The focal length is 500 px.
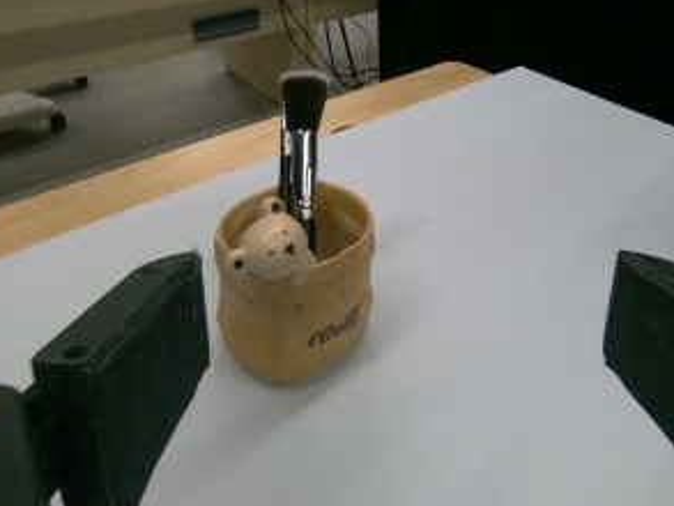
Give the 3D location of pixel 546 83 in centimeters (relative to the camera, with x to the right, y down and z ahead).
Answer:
(24.1, -19.5, 56.2)

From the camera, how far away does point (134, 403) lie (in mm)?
72

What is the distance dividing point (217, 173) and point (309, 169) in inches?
8.48

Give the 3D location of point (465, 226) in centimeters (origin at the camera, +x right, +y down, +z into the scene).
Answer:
(9.5, -2.0, 36.6)

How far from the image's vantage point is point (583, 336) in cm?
28.9

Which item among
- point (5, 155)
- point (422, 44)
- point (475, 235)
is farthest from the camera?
point (5, 155)

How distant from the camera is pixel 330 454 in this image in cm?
23.6

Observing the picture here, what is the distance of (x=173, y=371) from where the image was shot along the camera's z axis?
0.085 metres

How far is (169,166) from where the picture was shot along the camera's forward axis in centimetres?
46.0

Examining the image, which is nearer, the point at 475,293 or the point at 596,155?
the point at 475,293

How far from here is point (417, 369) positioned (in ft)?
0.891

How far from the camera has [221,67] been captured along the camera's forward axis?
2.170m

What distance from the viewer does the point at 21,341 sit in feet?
0.940

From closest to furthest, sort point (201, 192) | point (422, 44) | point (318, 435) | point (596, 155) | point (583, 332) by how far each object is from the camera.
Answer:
1. point (318, 435)
2. point (583, 332)
3. point (201, 192)
4. point (596, 155)
5. point (422, 44)

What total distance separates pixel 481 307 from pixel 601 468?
0.108 metres

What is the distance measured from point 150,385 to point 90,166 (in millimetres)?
1694

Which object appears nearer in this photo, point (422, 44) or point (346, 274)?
point (346, 274)

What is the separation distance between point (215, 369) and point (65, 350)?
0.707ft

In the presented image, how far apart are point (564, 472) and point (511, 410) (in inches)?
1.43

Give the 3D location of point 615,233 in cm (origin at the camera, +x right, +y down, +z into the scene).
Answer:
(20.6, -1.5, 36.0)

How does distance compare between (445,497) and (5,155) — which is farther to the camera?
(5,155)

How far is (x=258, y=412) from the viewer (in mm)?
253

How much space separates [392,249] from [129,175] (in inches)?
9.96
